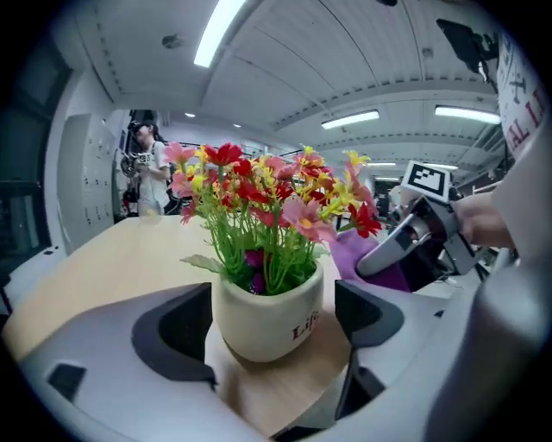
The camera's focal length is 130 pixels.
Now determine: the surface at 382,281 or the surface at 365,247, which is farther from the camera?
the surface at 365,247
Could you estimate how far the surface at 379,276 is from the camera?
13.7 centimeters
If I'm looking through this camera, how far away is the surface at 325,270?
28.7 centimeters
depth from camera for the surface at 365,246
16.3 centimeters
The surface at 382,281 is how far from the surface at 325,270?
16.1 centimeters
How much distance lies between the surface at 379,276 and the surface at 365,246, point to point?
4.6 centimeters
